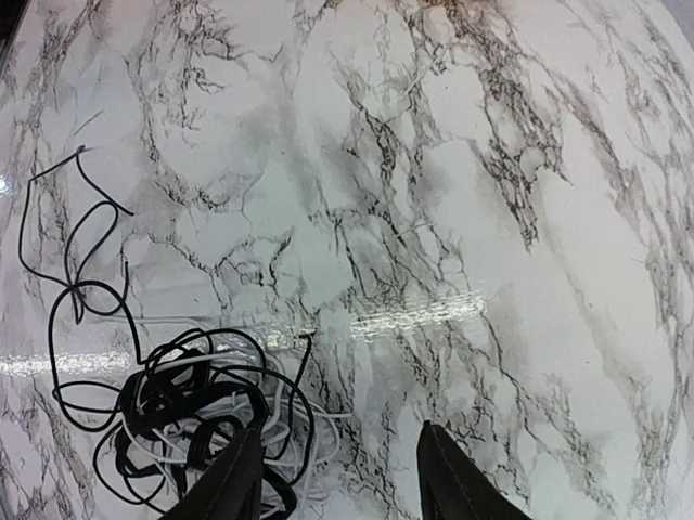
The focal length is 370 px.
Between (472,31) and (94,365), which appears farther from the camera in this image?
(472,31)

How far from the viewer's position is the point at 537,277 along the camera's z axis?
0.191 metres

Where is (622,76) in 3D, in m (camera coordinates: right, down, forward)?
(0.233, -0.148, 0.219)

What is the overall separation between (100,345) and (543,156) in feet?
0.948

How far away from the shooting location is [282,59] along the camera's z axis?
0.212 metres

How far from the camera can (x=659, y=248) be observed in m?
0.195

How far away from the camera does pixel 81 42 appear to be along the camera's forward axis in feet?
0.717

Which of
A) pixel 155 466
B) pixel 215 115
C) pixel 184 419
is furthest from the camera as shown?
pixel 215 115

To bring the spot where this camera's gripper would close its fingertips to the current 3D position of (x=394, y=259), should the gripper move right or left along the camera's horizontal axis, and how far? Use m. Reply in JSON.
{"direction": "right", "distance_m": 0.028}

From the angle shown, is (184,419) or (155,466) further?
(155,466)

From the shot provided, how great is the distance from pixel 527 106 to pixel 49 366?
34.8 cm

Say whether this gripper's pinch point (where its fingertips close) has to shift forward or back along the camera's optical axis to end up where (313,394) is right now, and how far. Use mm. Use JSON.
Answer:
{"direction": "forward", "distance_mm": 86}

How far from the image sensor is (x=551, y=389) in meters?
0.181

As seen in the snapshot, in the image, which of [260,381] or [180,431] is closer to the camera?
[180,431]

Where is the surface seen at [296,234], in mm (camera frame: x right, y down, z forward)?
(-22, -12, 193)

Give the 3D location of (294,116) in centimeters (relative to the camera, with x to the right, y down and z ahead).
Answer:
(-2.5, -8.1, 20.5)

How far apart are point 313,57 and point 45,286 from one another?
22.5 cm

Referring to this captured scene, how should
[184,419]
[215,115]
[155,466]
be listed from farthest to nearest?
[215,115] → [155,466] → [184,419]

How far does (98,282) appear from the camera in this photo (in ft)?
0.615

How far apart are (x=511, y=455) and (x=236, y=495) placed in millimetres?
169

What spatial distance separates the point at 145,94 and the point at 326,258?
6.40 inches

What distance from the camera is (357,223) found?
19.5cm

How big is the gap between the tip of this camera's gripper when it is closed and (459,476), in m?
0.037

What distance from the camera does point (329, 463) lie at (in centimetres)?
17.4

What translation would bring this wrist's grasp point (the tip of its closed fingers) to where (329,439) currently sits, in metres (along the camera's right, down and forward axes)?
(-0.006, 0.041, 0.082)

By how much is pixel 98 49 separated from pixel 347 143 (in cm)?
21.4

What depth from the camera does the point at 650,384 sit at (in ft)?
0.591
